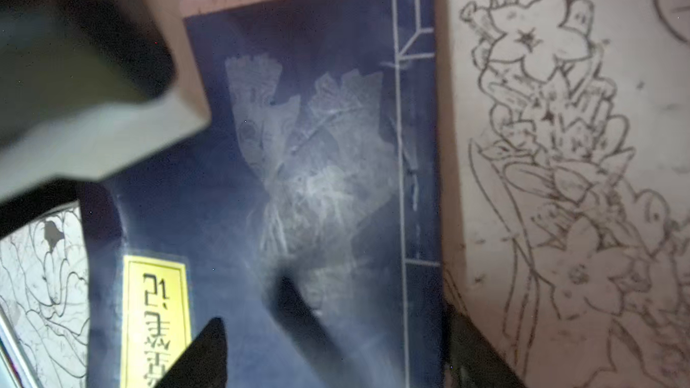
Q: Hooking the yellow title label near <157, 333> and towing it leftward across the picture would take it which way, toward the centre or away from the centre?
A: Away from the centre
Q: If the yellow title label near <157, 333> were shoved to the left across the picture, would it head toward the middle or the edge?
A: The edge
